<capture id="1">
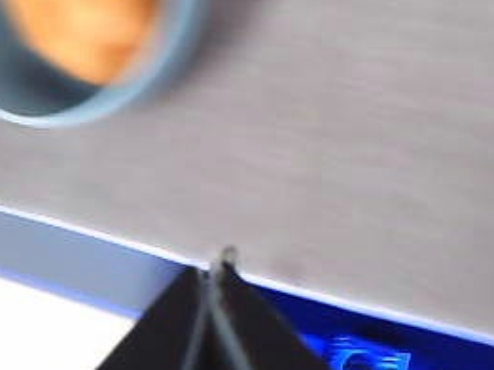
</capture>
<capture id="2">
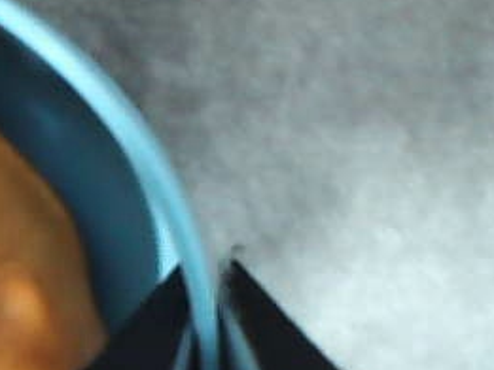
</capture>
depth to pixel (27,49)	0.134 metres.
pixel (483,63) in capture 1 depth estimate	0.328 metres.
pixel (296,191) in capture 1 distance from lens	0.352 metres.
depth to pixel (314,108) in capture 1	0.351 metres.
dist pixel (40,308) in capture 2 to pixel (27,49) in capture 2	0.041 metres.
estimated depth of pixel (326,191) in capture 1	0.347 metres.
